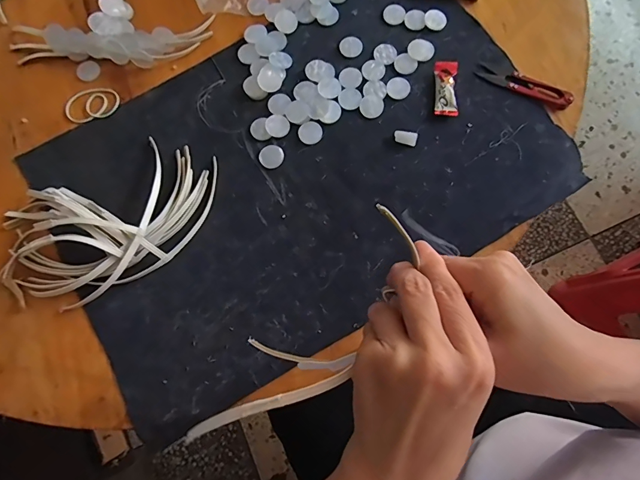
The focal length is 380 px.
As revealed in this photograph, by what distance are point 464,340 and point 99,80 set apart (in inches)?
19.11

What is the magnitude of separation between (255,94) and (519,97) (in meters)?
0.286

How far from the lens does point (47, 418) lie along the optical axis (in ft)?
1.190

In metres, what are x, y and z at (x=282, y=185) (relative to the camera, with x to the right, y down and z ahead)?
(-0.037, -0.056, 0.405)

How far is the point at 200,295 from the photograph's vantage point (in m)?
0.383

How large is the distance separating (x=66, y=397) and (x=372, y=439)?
0.319 meters

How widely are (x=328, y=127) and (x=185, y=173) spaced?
15.7cm

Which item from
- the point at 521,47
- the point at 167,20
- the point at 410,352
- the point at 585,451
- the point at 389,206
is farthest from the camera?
the point at 167,20

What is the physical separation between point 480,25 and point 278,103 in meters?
0.246

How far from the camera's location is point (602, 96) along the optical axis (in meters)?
1.156

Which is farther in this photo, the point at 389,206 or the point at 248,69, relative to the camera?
the point at 248,69

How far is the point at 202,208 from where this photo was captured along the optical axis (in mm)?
404

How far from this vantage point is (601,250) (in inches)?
40.12

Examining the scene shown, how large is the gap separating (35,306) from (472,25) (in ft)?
1.787

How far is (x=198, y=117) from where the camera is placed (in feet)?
1.431

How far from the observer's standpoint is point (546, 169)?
0.378 m

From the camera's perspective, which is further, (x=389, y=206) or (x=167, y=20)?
(x=167, y=20)

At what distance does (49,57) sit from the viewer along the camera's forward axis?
18.68 inches

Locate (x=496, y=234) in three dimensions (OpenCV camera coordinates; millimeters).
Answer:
(176, -4, 368)

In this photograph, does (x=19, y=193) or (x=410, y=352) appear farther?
(x=19, y=193)

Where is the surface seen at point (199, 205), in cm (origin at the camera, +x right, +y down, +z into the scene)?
(-12.1, -3.4, 40.4)

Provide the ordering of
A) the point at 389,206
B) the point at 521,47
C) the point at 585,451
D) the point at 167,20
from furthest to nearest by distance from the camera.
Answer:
the point at 167,20 > the point at 521,47 > the point at 389,206 > the point at 585,451

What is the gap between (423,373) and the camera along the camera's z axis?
16.9 centimetres
